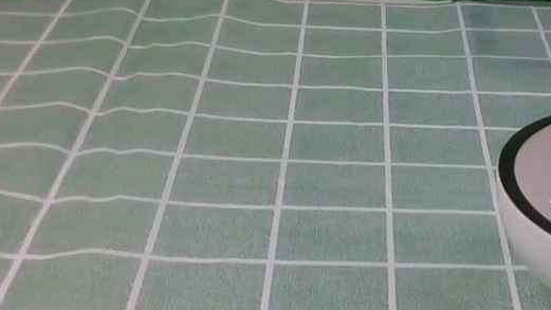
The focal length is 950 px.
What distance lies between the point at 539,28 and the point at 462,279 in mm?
265

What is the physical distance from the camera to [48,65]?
534mm

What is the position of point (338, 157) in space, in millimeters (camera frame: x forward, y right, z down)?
(448, 29, 1)

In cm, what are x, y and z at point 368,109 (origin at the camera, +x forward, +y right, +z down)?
(49.0, 4.7, -2.3)

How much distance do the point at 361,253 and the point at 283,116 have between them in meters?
0.12

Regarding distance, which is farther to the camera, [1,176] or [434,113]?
[434,113]

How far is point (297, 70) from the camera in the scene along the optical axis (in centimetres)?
52.9

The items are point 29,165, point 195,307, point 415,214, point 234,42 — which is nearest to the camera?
point 195,307

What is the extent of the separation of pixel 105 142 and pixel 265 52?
0.412ft

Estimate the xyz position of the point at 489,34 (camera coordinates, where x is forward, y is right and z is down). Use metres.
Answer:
(0.571, 0.128, -0.073)

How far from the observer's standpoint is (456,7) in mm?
607

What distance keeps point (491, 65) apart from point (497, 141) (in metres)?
0.09

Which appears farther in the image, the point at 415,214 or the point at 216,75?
the point at 216,75

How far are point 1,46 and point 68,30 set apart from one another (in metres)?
0.04

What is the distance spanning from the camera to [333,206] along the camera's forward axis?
413 mm

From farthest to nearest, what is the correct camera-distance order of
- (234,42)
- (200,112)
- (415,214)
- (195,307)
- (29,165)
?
(234,42) > (200,112) > (29,165) > (415,214) > (195,307)

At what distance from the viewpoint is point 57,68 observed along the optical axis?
20.92 inches

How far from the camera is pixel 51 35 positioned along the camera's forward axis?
1.862 ft

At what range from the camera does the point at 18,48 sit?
0.55 m

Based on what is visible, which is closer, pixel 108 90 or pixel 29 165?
pixel 29 165

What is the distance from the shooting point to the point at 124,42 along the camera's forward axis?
1.832 ft

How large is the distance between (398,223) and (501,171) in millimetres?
75

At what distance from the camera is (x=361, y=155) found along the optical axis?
1.477ft
